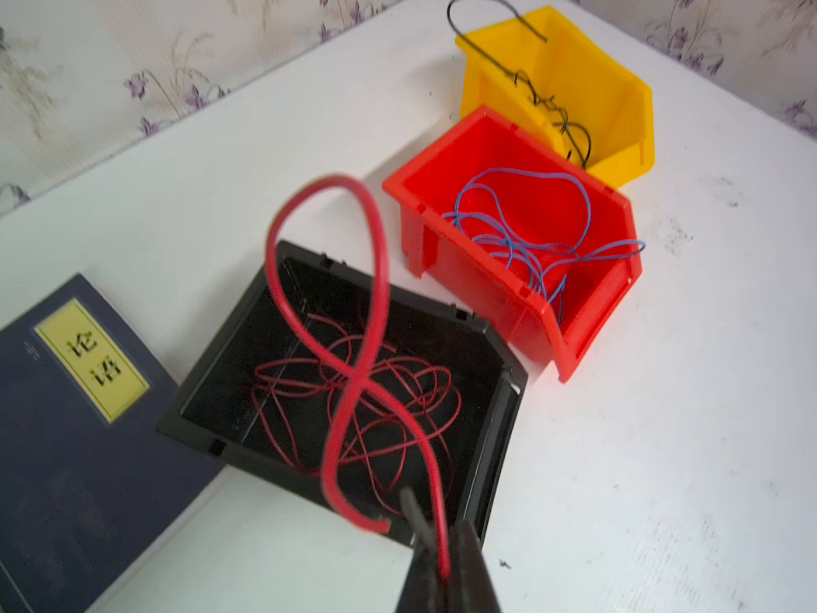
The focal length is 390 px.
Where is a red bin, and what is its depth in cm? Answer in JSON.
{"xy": [486, 142], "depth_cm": 33.1}
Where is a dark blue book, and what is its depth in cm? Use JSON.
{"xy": [59, 483], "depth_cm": 23.9}
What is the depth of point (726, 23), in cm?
53.6
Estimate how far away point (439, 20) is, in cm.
50.4
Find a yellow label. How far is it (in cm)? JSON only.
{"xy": [94, 359], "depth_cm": 27.0}
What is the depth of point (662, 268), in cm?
36.7
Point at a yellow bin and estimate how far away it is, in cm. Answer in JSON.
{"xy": [604, 96], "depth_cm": 38.3}
